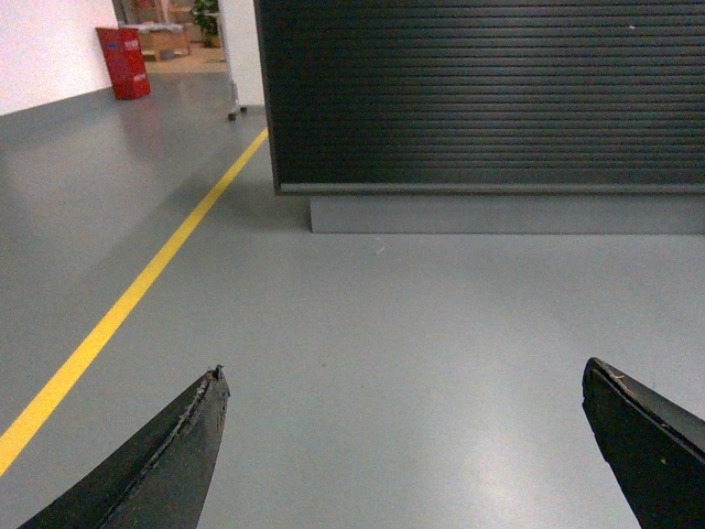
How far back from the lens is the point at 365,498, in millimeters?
Roughly 661 millimeters
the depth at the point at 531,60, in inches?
Roughly 43.6 inches
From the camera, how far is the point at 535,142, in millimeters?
Roughly 1205 millimeters
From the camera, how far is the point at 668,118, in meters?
Roughly 1.172 meters
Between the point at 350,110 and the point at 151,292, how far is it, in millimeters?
Roughly 701 millimeters
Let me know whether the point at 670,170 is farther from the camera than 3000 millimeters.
No
